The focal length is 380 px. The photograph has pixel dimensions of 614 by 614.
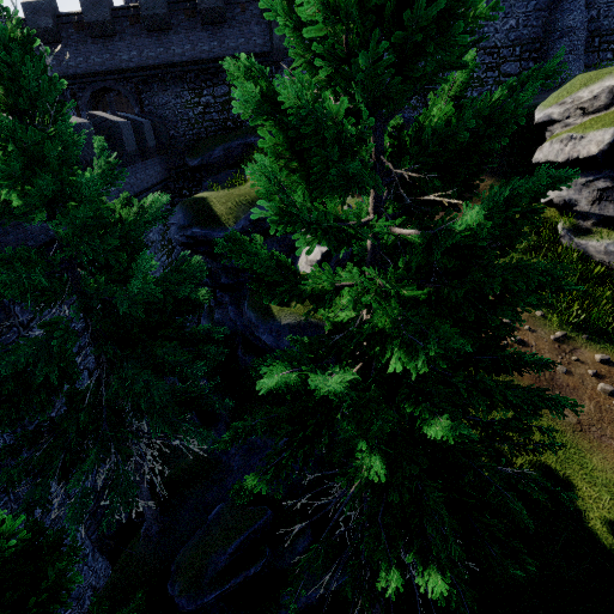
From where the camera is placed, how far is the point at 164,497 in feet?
38.8

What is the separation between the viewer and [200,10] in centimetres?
1923

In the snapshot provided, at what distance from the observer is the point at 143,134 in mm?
18116

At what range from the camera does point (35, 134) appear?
226 inches

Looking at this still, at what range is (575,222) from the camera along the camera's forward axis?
1335 centimetres

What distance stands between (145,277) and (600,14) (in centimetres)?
3255

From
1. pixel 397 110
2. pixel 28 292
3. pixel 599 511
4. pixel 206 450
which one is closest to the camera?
pixel 397 110

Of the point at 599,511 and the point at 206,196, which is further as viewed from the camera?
the point at 206,196

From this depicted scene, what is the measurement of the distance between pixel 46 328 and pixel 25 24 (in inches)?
861

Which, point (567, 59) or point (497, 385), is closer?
point (497, 385)

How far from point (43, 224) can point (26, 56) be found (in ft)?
19.4

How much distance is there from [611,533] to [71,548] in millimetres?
8756

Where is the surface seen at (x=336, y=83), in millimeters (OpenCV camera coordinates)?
(314, -2431, 4090)

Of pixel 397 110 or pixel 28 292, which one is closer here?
pixel 397 110

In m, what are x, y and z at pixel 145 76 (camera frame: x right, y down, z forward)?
(-9.29, -13.25, 21.00)

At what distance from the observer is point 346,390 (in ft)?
12.4

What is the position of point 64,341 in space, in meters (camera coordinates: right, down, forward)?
(-4.67, 0.65, 7.12)

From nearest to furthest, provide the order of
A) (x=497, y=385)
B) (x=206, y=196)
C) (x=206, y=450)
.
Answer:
(x=497, y=385) < (x=206, y=450) < (x=206, y=196)

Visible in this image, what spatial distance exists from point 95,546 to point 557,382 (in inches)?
589

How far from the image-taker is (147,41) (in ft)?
65.7

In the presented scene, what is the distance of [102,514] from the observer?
12.9 meters

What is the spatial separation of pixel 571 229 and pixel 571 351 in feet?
16.4

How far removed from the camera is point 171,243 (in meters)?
24.0
